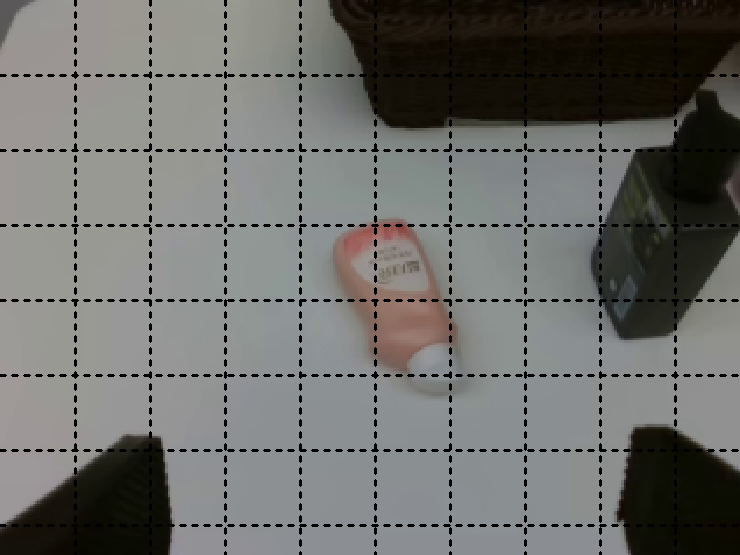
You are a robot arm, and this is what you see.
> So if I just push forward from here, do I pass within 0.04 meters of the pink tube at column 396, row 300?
Nope
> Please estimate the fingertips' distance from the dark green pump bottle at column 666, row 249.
0.274 meters
